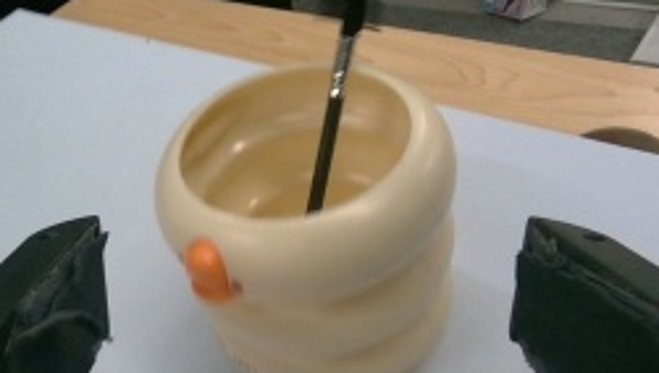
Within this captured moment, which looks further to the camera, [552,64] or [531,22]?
[531,22]

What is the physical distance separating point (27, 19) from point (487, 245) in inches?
18.74

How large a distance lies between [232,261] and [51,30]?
43.7 cm

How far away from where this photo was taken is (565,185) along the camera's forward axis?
289 mm

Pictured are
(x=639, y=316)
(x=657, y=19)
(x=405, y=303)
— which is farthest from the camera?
(x=657, y=19)

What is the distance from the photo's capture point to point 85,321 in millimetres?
83

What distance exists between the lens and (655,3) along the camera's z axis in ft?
4.547

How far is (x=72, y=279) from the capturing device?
8.1cm

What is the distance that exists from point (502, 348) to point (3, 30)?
0.514m

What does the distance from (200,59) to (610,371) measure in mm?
388

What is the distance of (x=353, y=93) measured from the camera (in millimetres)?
221

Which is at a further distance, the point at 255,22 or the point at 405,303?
the point at 255,22

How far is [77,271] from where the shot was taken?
0.273 ft

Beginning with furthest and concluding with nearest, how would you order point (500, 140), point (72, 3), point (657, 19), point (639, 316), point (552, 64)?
point (657, 19)
point (72, 3)
point (552, 64)
point (500, 140)
point (639, 316)

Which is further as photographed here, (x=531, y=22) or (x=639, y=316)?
(x=531, y=22)

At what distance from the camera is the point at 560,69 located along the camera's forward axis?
1.248 ft

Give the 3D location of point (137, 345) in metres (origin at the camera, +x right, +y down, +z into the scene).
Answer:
(-0.089, 0.074, 0.253)

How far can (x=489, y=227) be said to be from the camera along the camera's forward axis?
0.278 m

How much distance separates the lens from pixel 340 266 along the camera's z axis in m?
0.163

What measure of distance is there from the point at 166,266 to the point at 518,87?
0.240m

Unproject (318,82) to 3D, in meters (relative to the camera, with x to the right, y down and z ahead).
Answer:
(-0.005, -0.039, 0.223)

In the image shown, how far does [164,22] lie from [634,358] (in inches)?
20.14

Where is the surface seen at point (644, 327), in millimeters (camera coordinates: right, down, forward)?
(39, 18, 75)
